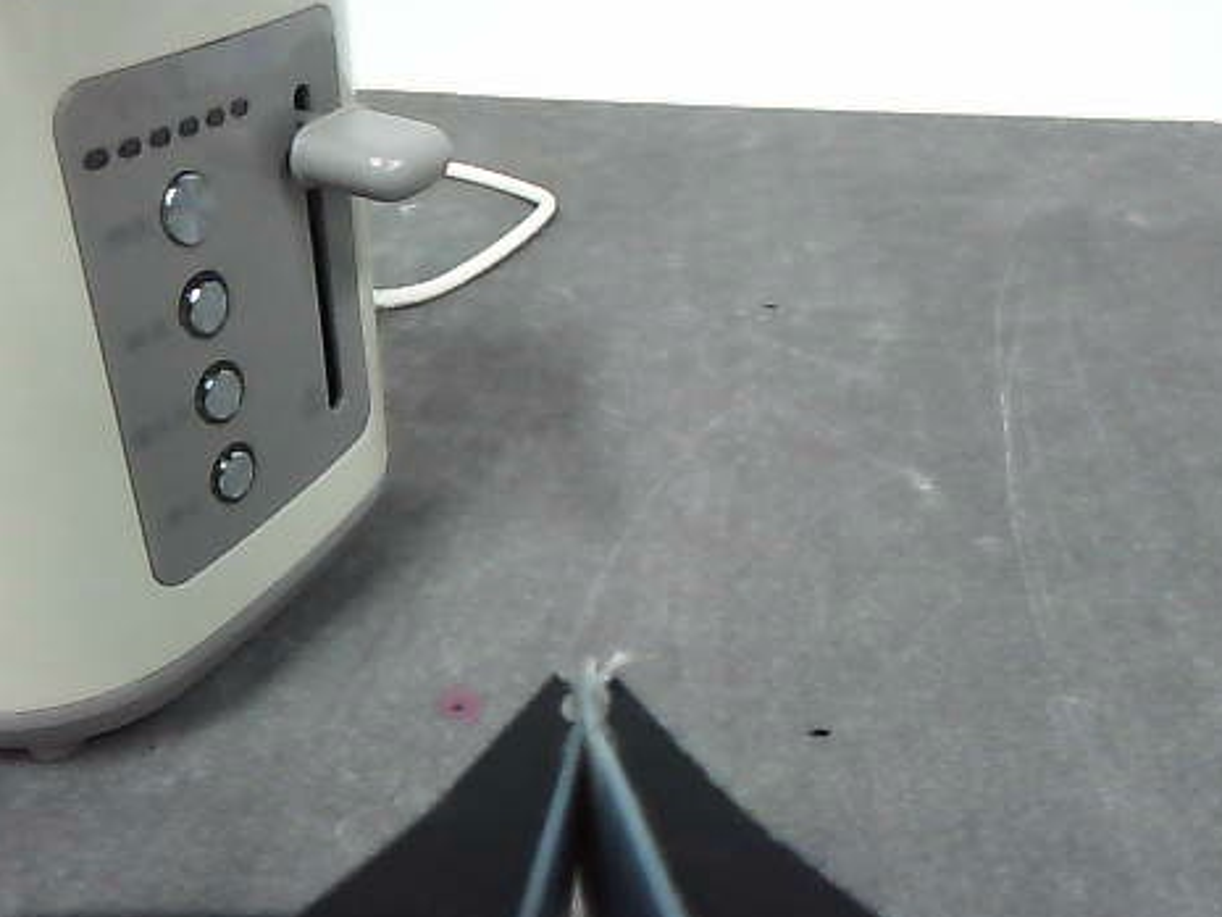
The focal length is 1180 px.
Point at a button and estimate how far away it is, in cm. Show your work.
Location: (190, 203)
Edge pixels: (176, 240), (198, 175)
Size in the image = sqrt((198 - 176)^2 + (240 - 175)^2) = 69 px
Real size ≈ 1.4 cm
Distance from the camera = focal length * real size / size in the image = 1180 * 1.4 / 69 = 23.9 cm
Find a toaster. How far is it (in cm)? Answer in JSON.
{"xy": [67, 413], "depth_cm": 22.9}
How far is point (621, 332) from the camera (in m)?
0.479
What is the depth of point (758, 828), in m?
0.096
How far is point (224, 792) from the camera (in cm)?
27.5
